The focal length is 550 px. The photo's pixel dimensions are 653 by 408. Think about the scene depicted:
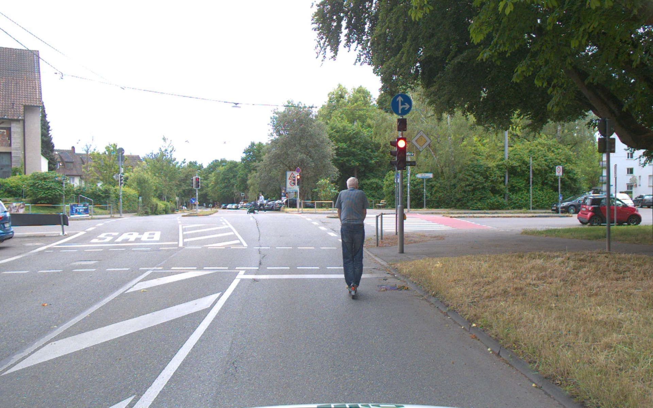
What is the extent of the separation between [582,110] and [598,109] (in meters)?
4.86

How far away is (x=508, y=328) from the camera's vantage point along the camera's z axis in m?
5.91

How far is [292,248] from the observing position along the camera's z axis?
17.2 m

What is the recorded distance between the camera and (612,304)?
20.4 feet

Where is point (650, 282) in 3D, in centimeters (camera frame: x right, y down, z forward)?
(439, 107, 757)

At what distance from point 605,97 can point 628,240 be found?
4400 mm

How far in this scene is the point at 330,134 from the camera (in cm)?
6634

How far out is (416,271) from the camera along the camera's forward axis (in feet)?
33.8

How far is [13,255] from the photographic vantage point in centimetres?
1574

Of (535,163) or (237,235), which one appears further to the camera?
(535,163)

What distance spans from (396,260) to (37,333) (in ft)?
26.5

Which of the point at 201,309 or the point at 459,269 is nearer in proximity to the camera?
the point at 201,309

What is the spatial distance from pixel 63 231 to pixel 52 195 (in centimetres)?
1513

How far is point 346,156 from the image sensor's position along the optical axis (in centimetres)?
6533

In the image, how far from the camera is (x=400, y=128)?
4669 centimetres

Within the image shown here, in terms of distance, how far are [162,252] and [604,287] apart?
12.1 metres

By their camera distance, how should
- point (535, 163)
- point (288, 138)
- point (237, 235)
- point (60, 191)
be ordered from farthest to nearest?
point (288, 138)
point (535, 163)
point (60, 191)
point (237, 235)

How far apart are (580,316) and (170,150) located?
6359 centimetres

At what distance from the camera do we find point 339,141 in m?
64.8

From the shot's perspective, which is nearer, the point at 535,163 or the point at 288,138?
the point at 535,163

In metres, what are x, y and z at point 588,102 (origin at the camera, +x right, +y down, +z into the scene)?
(7.93, -2.90, 16.96)

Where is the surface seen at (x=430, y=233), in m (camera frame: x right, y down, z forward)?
(4.15, 1.32, 23.17)

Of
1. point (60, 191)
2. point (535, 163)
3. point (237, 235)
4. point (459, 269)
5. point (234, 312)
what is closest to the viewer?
point (234, 312)
